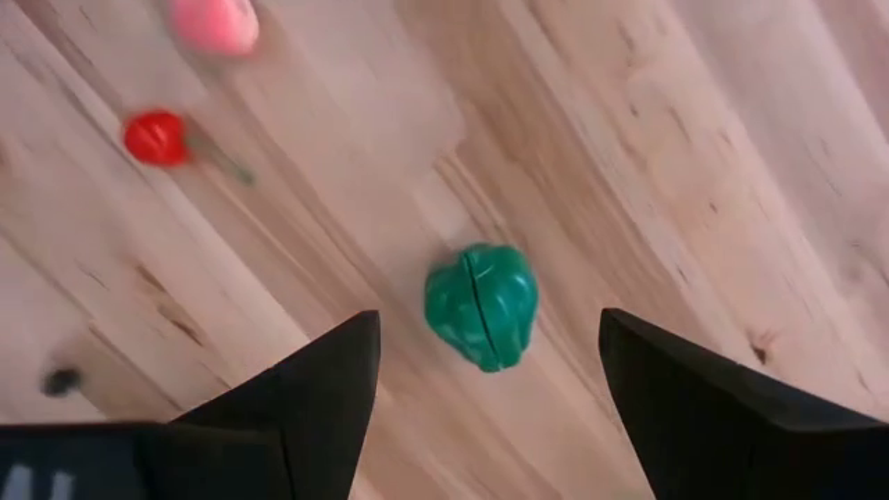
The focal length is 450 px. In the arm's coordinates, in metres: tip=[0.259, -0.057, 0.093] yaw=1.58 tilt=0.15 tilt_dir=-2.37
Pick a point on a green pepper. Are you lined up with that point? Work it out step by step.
Green pepper: at (482, 306)
Going straight down, the gripper lands at: (499, 245)
Offset right in the picture ≈ -0.006 m
Offset up in the picture ≈ -0.019 m
Picture right, in the arm's axes = (cos(yaw), sin(yaw)) = (cos(1.58), sin(1.58)) = (-0.009, 1.000)
Picture up, in the arm's axes = (-sin(yaw), cos(yaw)) = (-1.000, -0.009)
Move = offset right × picture right + offset up × picture up = -0.006 × (-0.009, 1.000) + (-0.019) × (-1.000, -0.009) = (0.019, -0.006) m
Goal = tip + move = (0.259, -0.057) + (0.019, -0.006) = (0.278, -0.063) m
Distance to move = √(0.019² + (-0.006)²) = 0.01992 m
Lined up (within 0.02 m)? 0.01992 < 0.02, so yes
